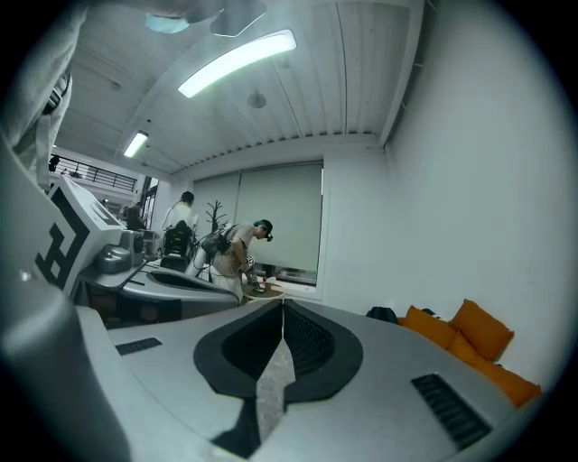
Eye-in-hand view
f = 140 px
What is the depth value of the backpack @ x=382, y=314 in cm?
91

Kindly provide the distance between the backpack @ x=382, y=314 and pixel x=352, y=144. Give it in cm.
229

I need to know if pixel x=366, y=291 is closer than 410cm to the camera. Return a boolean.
True

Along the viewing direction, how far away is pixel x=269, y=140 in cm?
215

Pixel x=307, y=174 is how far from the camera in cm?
223

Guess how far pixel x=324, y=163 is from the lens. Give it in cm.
204

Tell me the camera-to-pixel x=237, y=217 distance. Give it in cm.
258

